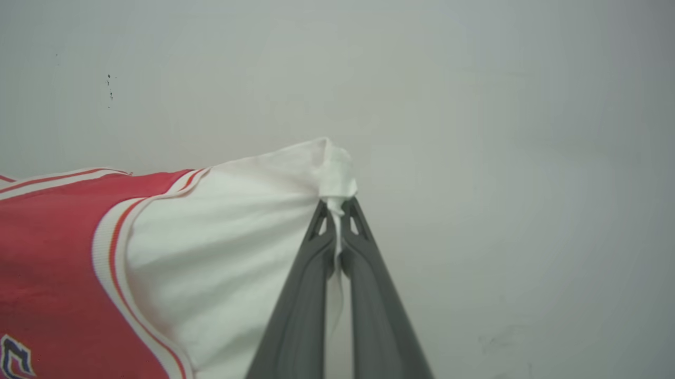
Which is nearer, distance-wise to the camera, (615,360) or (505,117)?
(505,117)

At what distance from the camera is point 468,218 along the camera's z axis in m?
0.410

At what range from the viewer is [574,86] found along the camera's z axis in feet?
1.192

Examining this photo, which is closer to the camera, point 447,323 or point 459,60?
point 459,60

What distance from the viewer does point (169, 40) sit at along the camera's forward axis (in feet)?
1.202

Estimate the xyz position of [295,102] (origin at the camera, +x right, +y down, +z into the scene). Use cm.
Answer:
(-6.1, -12.6, 38.6)

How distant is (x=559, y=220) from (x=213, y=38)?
1.996 ft

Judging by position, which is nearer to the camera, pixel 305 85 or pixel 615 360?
pixel 305 85

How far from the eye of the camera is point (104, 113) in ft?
1.277

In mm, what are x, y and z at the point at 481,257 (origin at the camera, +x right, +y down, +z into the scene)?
(240, 118, 423)

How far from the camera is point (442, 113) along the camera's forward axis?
1.249ft

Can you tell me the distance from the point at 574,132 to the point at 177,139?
0.609 meters

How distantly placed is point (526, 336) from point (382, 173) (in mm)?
407

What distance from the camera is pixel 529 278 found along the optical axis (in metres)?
0.432

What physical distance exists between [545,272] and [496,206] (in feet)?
0.518

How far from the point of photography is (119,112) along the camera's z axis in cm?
39.0

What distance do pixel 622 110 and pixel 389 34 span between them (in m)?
0.370

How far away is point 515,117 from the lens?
1.239 ft

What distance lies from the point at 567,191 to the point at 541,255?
113 millimetres

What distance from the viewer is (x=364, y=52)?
37.1 centimetres

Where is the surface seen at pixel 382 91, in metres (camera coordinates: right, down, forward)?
(0.067, -0.141, 0.379)
